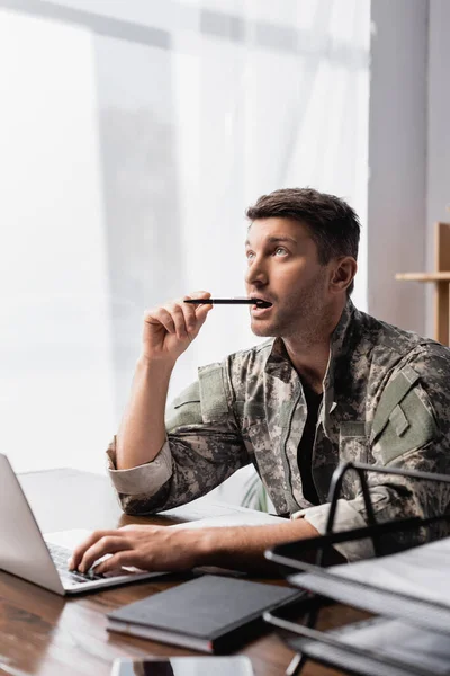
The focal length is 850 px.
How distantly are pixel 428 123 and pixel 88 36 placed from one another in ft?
5.49

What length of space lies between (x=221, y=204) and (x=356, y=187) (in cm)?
72

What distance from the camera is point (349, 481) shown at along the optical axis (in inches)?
59.4

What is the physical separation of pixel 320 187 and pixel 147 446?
208 cm

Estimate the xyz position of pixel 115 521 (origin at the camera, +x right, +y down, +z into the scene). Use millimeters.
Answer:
(-187, 312, 1450)

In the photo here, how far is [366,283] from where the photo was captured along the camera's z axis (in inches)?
141

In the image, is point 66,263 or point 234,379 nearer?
point 234,379

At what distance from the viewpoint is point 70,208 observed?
2.78 m

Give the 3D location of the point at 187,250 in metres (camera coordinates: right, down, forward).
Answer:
(-0.14, -0.31, 3.05)

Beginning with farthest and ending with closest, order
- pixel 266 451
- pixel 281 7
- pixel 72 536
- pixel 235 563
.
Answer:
pixel 281 7 → pixel 266 451 → pixel 72 536 → pixel 235 563

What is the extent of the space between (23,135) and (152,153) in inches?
18.8

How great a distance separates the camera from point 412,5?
144 inches

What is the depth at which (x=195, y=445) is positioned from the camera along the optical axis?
64.7 inches

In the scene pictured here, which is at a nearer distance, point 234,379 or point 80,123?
point 234,379

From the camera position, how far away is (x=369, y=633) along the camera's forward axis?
650 millimetres

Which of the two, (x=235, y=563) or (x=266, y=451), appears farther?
(x=266, y=451)

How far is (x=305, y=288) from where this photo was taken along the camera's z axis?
1605 mm

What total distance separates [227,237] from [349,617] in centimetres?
245

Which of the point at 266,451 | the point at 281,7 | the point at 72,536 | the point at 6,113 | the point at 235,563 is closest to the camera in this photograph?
the point at 235,563

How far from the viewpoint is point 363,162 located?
3.54m

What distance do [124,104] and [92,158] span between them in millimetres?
224

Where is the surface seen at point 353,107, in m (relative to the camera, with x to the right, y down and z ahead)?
(0.53, -0.94, 3.46)

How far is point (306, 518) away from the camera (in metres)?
1.17
